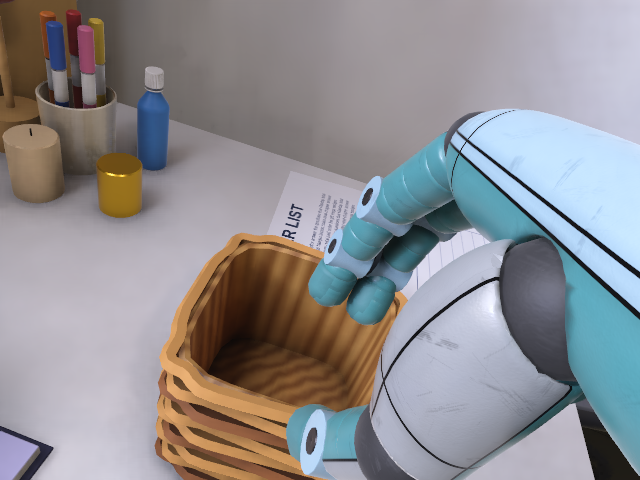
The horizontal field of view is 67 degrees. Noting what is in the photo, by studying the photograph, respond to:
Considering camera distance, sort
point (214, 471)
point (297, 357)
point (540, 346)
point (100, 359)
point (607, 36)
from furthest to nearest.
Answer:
1. point (607, 36)
2. point (297, 357)
3. point (100, 359)
4. point (214, 471)
5. point (540, 346)

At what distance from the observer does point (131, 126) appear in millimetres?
594

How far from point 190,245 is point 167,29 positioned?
33.7 cm

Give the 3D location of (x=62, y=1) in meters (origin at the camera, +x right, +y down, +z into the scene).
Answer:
(-0.280, -0.260, 0.523)

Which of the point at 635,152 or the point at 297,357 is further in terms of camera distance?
the point at 297,357

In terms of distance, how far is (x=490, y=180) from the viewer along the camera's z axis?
0.11m

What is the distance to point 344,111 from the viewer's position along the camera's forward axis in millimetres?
645

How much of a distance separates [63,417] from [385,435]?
10.98 inches

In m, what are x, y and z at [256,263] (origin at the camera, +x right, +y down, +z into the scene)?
(-0.044, 0.016, 0.335)

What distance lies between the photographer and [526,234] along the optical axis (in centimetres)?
9.1

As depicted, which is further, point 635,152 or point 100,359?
point 100,359

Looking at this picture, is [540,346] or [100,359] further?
[100,359]

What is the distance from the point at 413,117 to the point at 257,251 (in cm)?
38.3

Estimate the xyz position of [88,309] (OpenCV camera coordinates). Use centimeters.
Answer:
(-18.1, 5.4, 37.6)

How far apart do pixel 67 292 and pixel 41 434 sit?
0.392ft

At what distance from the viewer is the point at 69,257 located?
41.1cm

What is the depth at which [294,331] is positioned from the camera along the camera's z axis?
37.3cm

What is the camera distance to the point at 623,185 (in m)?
0.08

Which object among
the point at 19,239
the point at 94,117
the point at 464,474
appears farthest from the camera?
the point at 94,117

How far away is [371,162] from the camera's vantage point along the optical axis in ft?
2.23

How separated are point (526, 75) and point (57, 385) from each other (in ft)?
1.88

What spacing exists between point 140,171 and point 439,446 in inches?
16.27

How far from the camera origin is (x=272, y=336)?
0.38 m
